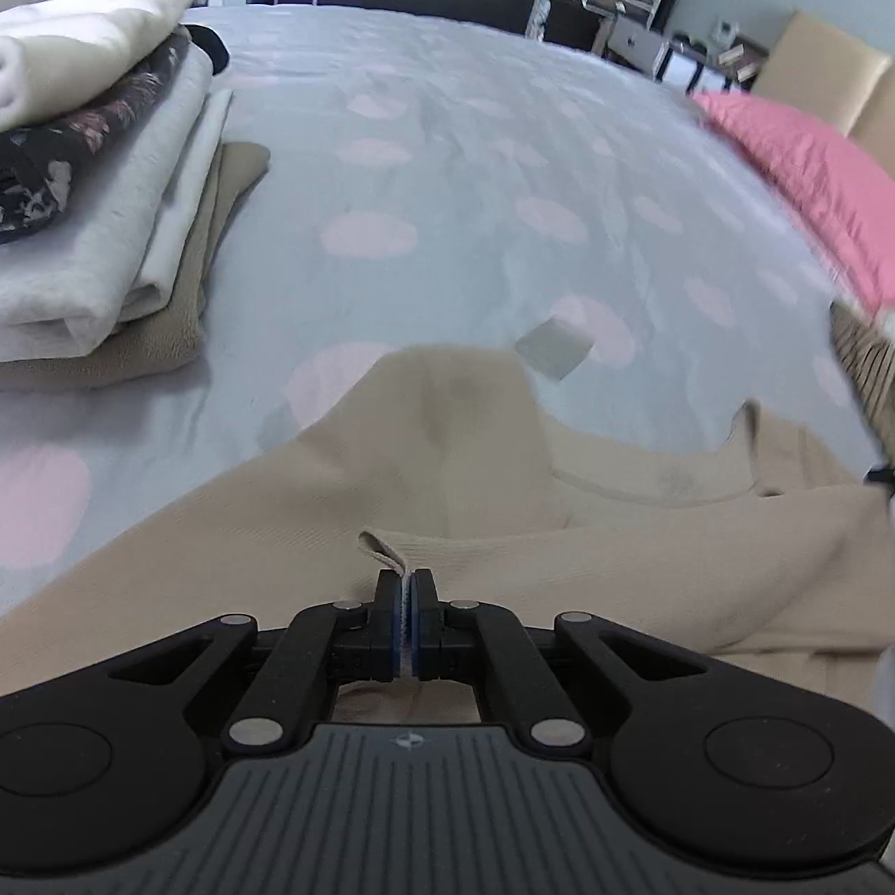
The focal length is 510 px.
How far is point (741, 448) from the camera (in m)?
0.317
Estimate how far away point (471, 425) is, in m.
0.260
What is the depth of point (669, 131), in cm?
74.4
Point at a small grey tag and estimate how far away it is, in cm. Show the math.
Position in the image: (553, 343)
Endpoints: (534, 327), (575, 368)
Apparent size = √((575 - 534)² + (368 - 327)²) = 58 px
Actual size ≈ 3.9 cm
Distance = focal length · actual size / apparent size = 510 · 3.9 / 58 = 34.3 cm
